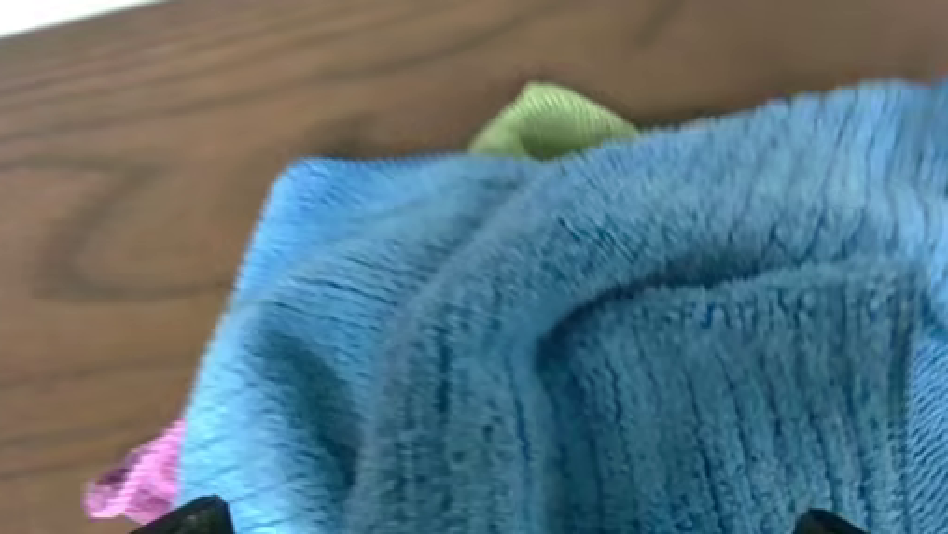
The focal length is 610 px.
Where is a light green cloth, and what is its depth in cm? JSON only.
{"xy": [553, 122], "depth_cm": 18.4}
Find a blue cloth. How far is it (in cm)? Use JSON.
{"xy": [631, 346], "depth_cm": 12.8}
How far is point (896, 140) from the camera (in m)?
0.156
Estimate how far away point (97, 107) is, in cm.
21.0
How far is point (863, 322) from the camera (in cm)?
12.4
